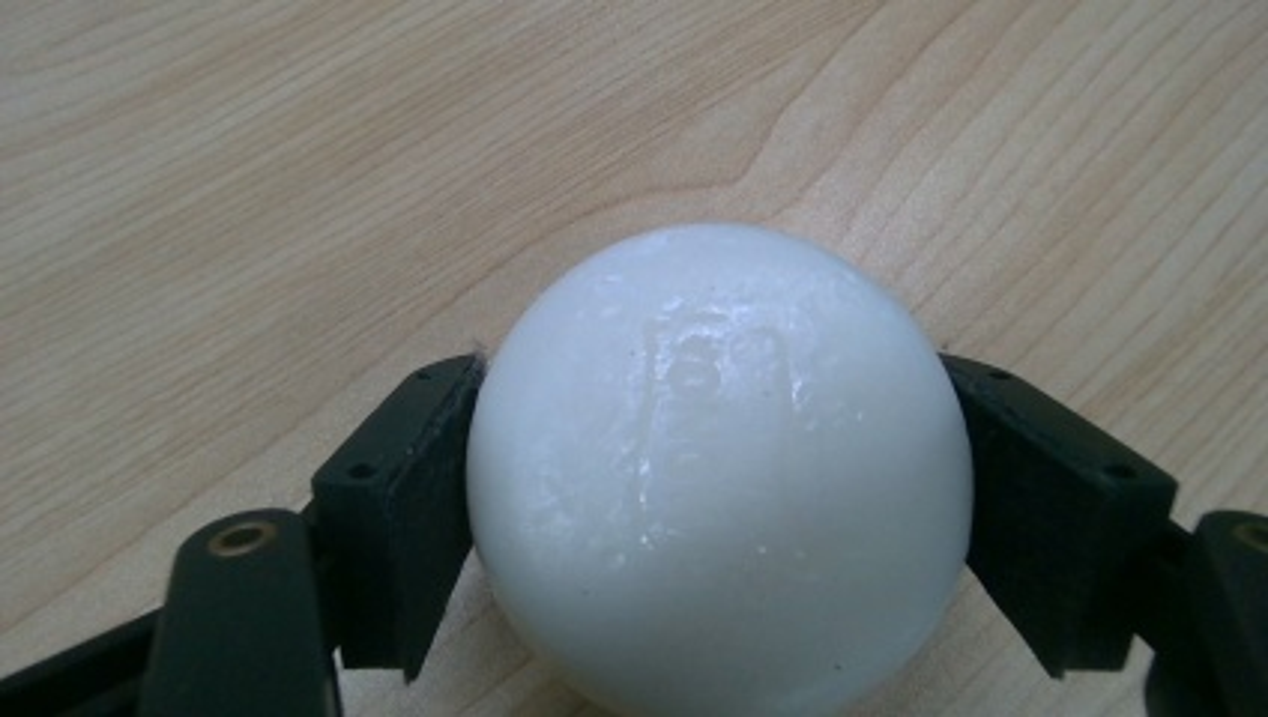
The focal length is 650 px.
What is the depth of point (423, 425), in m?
0.075
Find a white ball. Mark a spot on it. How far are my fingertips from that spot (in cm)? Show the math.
Where the fingertips would meet: at (689, 401), depth ≈ 11.4 cm
White ball: at (719, 470), depth ≈ 6.8 cm
Forward = object depth - fingertip depth = 6.8 - 11.4 = -4.6 cm
Right of the fingertips ≈ -0.1 cm
Down from the fingertips ≈ 0.4 cm
Straight-line distance = sqrt(forward^2 + right^2 + down^2) = sqrt((-4.6)^2 + (-0.1)^2 + 0.4^2) = 4.6 cm
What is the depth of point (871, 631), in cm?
6.8
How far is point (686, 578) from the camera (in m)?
0.065
